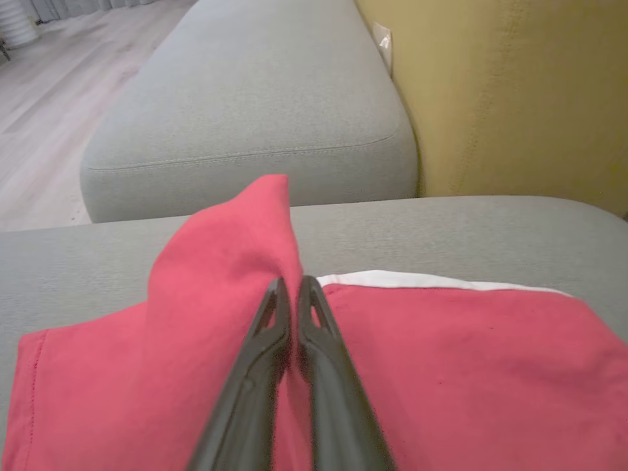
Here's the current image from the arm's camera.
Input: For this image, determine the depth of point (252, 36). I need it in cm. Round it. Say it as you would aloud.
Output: seventy-four centimetres
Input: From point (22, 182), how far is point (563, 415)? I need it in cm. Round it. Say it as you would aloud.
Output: one hundred fifty-three centimetres
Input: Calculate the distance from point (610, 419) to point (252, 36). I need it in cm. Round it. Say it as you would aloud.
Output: eighty-four centimetres
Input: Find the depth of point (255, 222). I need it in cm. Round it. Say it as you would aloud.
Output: thirteen centimetres
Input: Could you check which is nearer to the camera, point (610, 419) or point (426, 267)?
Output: point (610, 419)
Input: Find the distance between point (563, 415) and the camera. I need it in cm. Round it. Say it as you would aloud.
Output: fifteen centimetres
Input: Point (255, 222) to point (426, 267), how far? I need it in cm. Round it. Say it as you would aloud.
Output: eighteen centimetres
